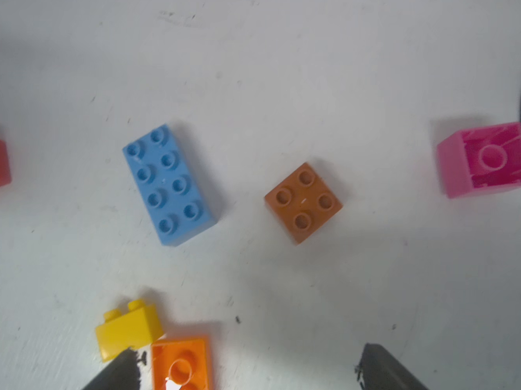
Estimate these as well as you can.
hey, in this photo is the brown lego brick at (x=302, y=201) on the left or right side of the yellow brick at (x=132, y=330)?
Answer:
right
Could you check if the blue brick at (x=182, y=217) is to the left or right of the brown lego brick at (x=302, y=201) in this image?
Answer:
left
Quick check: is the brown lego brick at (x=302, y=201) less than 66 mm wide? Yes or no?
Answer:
Yes.
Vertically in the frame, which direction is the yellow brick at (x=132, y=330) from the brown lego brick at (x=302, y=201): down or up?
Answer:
down
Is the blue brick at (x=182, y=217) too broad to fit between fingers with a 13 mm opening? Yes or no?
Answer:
Yes.
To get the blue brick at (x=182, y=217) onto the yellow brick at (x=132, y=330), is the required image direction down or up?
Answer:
down
